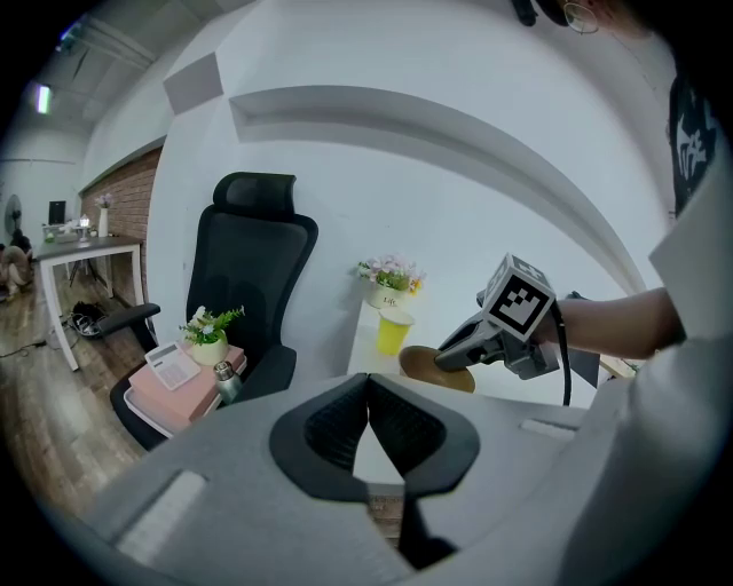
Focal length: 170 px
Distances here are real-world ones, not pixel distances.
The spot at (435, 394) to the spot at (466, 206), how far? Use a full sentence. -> distance from the spot at (435, 394) to the spot at (466, 206) is roughly 28.9 inches
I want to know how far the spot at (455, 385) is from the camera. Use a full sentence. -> The camera sees the spot at (455, 385) at a depth of 8.7 inches.
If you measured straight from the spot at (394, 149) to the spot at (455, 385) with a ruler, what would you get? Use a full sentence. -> From the spot at (394, 149) to the spot at (455, 385) it is 29.7 inches.
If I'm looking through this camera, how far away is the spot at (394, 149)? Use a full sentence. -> Looking through the camera, the spot at (394, 149) is about 21.4 inches away.
